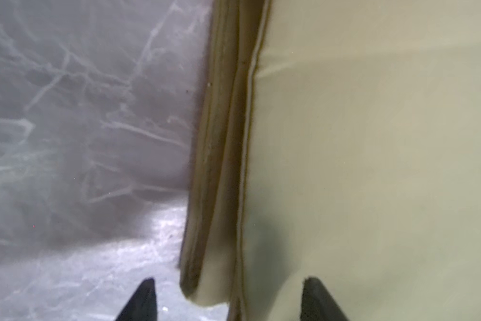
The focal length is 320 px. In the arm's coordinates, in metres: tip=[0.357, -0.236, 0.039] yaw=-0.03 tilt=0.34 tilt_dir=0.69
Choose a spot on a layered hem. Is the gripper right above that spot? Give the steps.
Layered hem: at (231, 180)
Spot straight below the gripper: (214, 256)
Offset right in the picture ≈ 0.007 m
Offset up in the picture ≈ 0.025 m
Picture right, in the arm's axes = (cos(yaw), sin(yaw)) = (cos(-0.03), sin(-0.03)) = (1.000, -0.030)
Picture up, in the arm's axes = (-sin(yaw), cos(yaw)) = (0.030, 1.000)
Move = offset right · picture right + offset up · picture up = 0.007 · (1.000, -0.030) + 0.025 · (0.030, 1.000) = (0.008, 0.025) m
New position = tip + move = (0.357, -0.236) + (0.008, 0.025) = (0.365, -0.211) m
Length of the move = √(0.008² + 0.025²) = 0.026 m
Lined up (within 0.02 m)? 0.026 ≥ 0.02, so no
